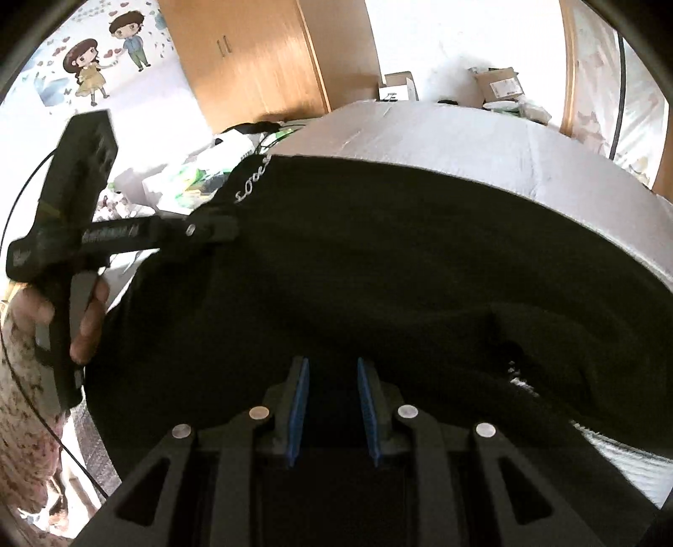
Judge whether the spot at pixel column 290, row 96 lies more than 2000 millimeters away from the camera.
No
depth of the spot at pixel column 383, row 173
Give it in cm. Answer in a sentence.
From the lens, the spot at pixel column 383, row 173 is about 21.5 centimeters away.
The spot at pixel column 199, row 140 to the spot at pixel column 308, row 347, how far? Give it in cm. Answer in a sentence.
The vector from the spot at pixel column 199, row 140 to the spot at pixel column 308, row 347 has a length of 158.4 centimeters.
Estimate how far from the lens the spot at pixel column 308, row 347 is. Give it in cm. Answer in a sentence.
The estimated depth of the spot at pixel column 308, row 347 from the camera is 13.1 centimeters.
